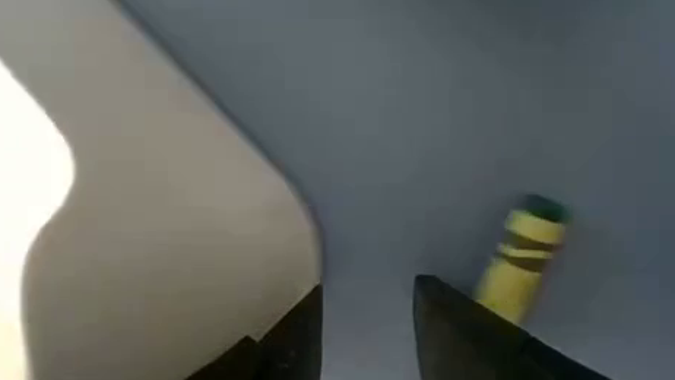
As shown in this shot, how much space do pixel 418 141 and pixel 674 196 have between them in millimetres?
47

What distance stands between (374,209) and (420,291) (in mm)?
22

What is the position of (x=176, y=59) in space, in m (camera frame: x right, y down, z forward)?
(-0.041, -0.033, 0.120)

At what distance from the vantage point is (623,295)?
9.3 cm

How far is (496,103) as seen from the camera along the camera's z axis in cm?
9.6

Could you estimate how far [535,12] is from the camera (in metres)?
0.09

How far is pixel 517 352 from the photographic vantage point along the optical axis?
6.9cm

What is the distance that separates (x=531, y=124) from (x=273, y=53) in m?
0.06

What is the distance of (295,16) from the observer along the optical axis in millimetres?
108

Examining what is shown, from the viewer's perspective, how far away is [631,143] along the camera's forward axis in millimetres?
88

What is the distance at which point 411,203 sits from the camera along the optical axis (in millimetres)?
105

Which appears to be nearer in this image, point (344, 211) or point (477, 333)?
point (477, 333)

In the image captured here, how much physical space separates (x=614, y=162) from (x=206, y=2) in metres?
0.10

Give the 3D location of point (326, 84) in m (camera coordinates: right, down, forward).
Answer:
(-0.003, -0.024, 0.107)

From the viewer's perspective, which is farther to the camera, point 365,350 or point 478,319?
point 365,350

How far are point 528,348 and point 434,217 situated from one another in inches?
1.51

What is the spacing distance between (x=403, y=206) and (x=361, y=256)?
0.02 meters

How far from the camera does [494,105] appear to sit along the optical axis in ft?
0.31

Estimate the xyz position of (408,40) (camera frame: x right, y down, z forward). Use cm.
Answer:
(1.4, -3.1, 10.0)

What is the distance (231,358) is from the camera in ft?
0.21
